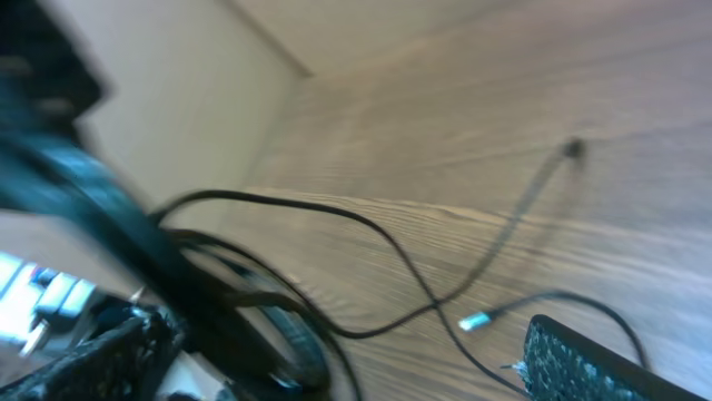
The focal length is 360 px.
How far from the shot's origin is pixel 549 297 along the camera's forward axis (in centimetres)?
33.8

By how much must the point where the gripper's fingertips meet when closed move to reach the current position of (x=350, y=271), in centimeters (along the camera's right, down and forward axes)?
(-0.2, 7.5, 45.2)

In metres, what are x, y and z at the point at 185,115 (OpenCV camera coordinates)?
(-0.440, -0.219, 0.943)

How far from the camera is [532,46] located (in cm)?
51.7

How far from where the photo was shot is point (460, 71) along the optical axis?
603mm

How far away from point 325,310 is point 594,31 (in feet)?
1.72

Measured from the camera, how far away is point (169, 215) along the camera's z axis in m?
0.94

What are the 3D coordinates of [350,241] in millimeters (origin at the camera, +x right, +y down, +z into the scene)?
(-2, 68, 581)

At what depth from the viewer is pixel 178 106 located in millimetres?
933

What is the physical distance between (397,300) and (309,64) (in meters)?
0.80

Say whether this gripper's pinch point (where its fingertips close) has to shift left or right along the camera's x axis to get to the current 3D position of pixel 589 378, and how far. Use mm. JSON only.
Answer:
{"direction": "right", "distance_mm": 47}

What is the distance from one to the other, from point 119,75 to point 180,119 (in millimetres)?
163

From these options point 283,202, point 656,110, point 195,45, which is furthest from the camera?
point 195,45

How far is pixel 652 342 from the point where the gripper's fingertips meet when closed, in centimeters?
30.1

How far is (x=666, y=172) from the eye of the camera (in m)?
0.32

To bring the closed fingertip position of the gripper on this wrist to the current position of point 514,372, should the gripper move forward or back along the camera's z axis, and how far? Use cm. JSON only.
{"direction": "forward", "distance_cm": 23.3}

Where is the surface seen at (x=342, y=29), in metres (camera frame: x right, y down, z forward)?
(-0.025, -0.398, 0.845)

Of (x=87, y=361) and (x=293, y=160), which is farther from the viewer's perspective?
(x=293, y=160)

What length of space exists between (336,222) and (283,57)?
68.2 centimetres

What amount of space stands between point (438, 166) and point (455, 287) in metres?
0.19

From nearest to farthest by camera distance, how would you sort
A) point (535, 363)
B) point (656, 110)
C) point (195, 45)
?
point (535, 363) < point (656, 110) < point (195, 45)

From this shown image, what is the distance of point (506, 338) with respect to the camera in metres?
0.35

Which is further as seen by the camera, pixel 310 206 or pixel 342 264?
pixel 310 206

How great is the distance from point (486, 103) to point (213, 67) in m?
0.76

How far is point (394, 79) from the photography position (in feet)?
2.43

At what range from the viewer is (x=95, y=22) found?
2.677 feet
